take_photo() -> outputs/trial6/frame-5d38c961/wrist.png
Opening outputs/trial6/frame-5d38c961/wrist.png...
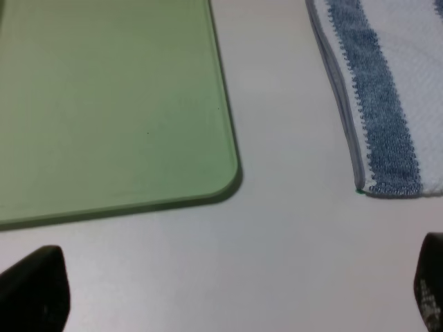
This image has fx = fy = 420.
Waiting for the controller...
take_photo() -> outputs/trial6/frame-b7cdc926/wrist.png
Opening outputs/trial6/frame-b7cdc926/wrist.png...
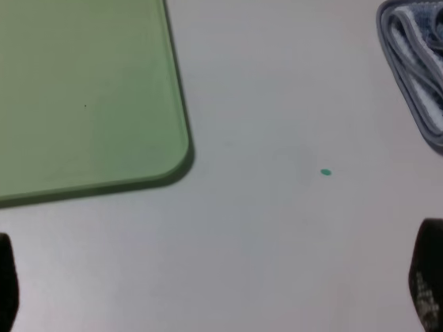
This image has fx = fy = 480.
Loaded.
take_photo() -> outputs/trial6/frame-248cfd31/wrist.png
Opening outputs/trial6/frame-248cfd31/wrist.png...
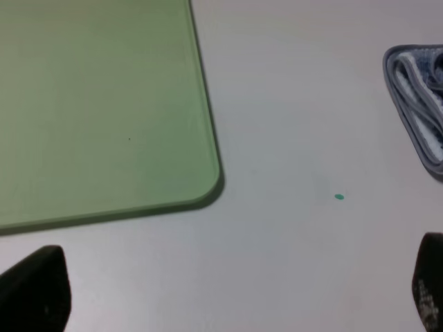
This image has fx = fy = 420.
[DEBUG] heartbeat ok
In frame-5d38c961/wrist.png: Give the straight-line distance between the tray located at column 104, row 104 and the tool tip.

36.3 cm.

